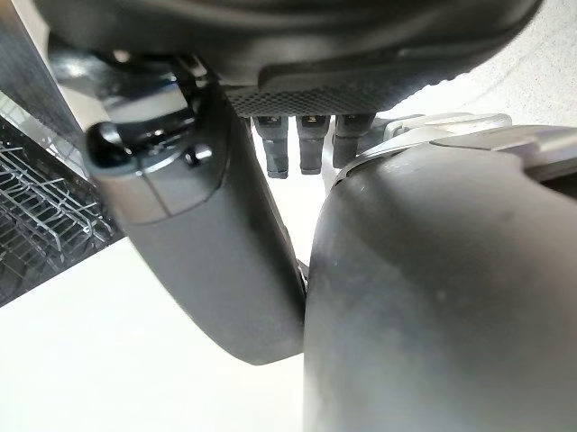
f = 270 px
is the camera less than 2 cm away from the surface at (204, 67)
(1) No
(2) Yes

(1)

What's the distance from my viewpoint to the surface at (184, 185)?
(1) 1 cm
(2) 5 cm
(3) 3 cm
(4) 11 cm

(2)

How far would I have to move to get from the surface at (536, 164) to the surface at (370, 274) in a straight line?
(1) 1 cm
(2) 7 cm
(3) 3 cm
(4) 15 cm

(2)

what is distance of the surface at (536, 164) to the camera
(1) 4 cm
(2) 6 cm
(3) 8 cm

(3)

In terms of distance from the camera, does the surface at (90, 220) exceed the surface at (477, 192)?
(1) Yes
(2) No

(1)

